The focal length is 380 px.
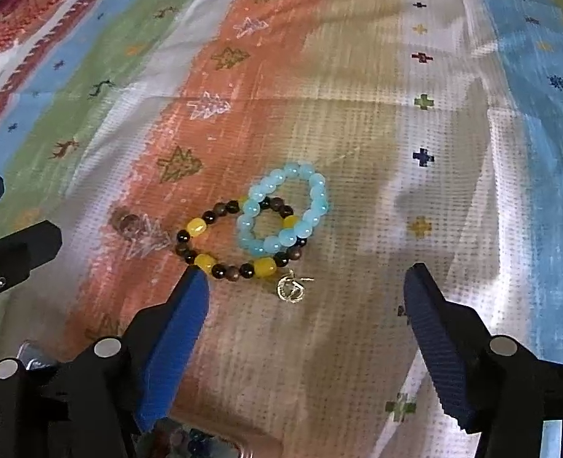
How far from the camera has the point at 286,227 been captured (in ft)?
0.815

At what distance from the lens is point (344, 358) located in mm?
208

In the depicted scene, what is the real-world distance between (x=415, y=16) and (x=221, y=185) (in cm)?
28.1

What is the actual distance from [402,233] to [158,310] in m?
0.181

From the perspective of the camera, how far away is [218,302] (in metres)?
0.238

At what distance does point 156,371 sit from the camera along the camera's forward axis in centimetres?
8.0

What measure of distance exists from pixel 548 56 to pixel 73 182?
488 millimetres

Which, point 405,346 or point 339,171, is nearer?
point 405,346

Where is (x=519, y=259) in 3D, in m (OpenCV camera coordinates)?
(0.153, 0.024, 0.211)

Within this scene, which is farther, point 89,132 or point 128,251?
point 89,132

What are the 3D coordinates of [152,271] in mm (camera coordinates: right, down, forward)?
(-91, 31, 256)

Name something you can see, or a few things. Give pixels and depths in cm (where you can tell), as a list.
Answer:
- small gold trinket (292, 288): 23.6 cm
- small round ring (126, 223)
- light blue bead bracelet (283, 216)

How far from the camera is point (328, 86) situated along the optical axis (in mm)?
311

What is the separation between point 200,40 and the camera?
386 mm

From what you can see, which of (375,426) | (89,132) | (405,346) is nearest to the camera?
(375,426)

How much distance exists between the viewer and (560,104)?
256mm

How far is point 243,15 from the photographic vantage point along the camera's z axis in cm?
39.8

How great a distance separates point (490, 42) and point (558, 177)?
17.6cm
